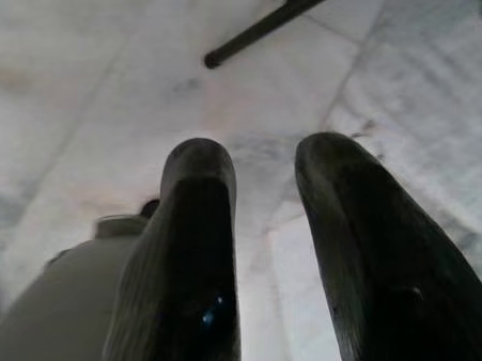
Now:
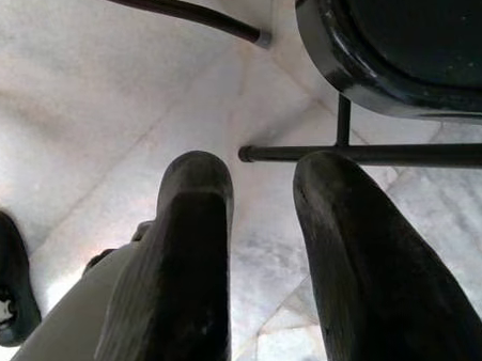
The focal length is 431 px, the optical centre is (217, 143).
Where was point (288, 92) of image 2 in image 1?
out of view
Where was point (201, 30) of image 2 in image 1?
out of view
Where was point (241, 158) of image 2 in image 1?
[207, 66]
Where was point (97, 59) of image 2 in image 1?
[46, 7]
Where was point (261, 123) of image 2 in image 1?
[218, 29]
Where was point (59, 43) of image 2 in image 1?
[5, 1]
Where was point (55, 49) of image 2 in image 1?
[2, 8]
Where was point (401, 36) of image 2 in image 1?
out of view
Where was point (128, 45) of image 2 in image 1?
out of view
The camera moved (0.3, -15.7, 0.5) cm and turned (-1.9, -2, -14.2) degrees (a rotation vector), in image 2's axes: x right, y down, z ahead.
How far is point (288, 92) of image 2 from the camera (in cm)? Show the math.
In image 1: out of view, so can't triangulate
Estimated depth: about 64.4 cm
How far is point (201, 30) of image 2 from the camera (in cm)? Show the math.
In image 1: out of view, so can't triangulate
Estimated depth: about 64.6 cm
